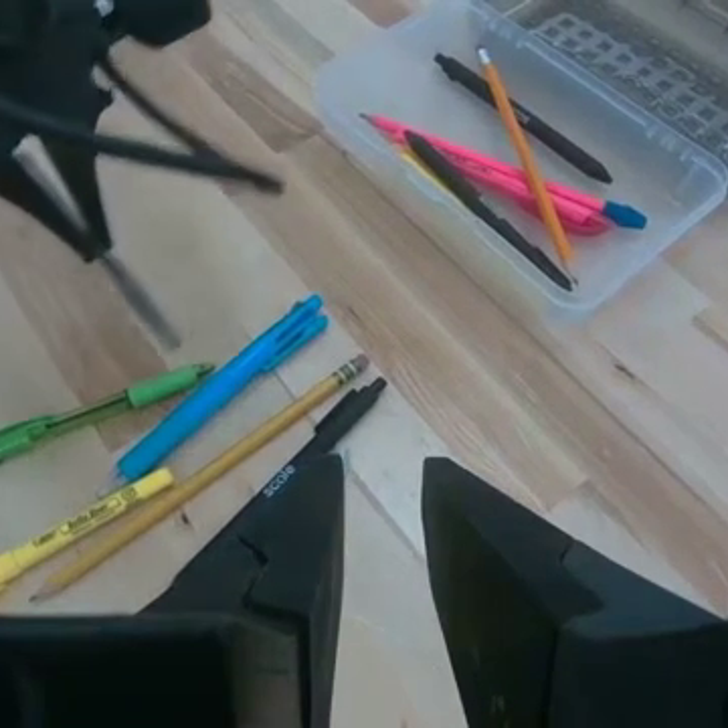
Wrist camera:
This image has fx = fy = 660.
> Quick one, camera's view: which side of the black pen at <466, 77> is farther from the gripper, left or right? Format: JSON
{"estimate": "right"}
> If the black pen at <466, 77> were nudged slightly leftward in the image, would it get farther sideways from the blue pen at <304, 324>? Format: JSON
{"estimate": "no"}
